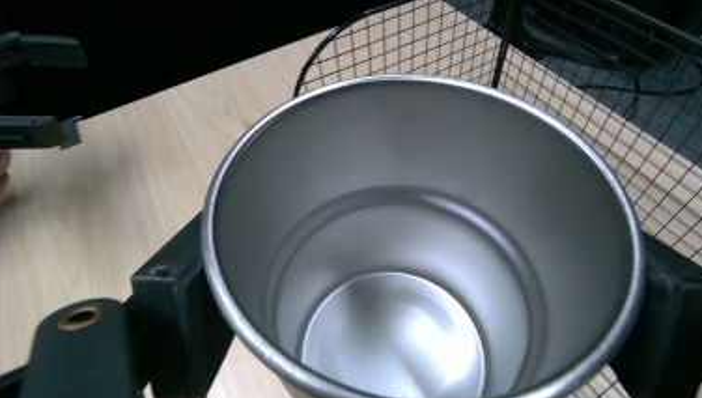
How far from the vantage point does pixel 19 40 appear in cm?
33.6

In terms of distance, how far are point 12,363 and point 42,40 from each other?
0.839 feet

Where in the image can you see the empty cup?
[417,247]

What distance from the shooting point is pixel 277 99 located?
474 mm

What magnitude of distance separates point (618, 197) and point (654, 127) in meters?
1.58

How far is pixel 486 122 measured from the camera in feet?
0.27

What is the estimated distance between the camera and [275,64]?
517mm

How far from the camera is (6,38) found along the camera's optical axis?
0.33 meters

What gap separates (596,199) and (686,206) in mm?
366

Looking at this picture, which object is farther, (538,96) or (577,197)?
(538,96)

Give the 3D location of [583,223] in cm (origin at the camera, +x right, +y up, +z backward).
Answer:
(4.3, -0.4, -7.3)

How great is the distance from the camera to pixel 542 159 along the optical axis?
0.08 m

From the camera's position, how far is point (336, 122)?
85 millimetres

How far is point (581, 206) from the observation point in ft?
0.24

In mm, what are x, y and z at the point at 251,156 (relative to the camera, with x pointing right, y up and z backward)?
(-18, 8, -76)

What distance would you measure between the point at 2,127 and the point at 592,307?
35.4 cm

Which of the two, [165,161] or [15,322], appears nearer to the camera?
[15,322]

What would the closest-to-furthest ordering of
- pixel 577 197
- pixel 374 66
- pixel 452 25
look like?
pixel 577 197, pixel 374 66, pixel 452 25
